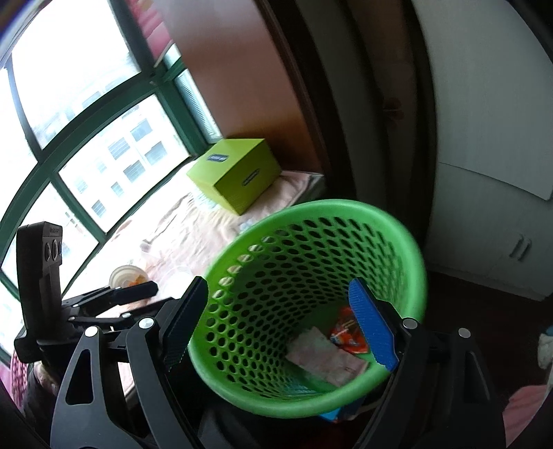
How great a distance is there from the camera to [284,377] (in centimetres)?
28.0

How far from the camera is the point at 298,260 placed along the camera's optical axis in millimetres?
357

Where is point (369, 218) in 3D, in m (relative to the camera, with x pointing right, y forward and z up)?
(0.109, 0.239, 0.005)

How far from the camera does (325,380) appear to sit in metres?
0.28

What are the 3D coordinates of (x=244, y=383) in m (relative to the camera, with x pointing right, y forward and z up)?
(-0.037, 0.186, -0.178)

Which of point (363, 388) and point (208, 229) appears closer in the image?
point (363, 388)

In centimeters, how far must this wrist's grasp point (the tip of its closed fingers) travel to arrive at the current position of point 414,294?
10.9

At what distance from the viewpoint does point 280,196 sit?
15.99 inches

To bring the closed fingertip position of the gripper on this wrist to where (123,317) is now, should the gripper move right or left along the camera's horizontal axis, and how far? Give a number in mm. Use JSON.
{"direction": "left", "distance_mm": 116}

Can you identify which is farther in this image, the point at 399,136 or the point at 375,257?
the point at 399,136

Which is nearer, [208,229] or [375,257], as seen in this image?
[375,257]

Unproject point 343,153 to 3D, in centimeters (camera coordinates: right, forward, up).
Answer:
(14.0, 42.5, 15.0)

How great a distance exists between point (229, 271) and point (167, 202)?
49.6 centimetres

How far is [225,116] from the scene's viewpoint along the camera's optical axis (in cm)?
47.1

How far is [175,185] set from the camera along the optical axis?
764 mm

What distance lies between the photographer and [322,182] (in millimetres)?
418

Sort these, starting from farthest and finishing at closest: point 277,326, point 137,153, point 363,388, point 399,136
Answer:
point 137,153 > point 399,136 > point 277,326 > point 363,388

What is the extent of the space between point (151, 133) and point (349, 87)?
84.8cm

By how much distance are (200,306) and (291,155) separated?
0.39 m

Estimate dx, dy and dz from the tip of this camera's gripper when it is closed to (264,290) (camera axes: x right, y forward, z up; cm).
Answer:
(-2.4, 22.0, -7.8)

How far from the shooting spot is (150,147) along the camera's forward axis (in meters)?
0.81

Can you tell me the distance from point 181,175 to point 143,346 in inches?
34.23

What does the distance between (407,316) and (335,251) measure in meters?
0.20

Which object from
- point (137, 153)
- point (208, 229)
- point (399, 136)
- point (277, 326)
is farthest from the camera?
point (137, 153)

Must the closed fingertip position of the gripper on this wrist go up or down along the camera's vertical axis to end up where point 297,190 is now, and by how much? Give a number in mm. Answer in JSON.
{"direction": "up", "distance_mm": 97}

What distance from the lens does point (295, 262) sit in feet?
1.17

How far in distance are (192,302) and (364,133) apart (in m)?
0.56
